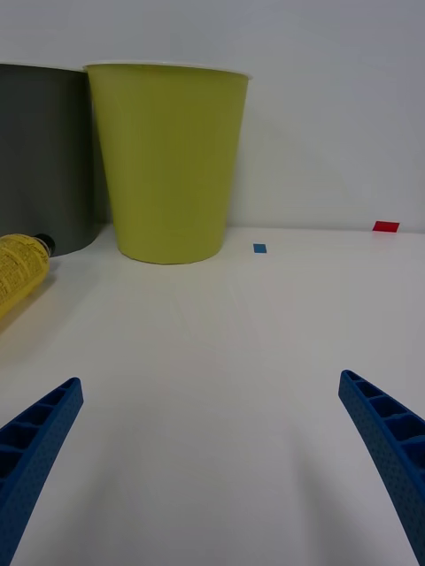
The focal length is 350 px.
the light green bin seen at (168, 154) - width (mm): 165
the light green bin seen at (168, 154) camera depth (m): 0.392
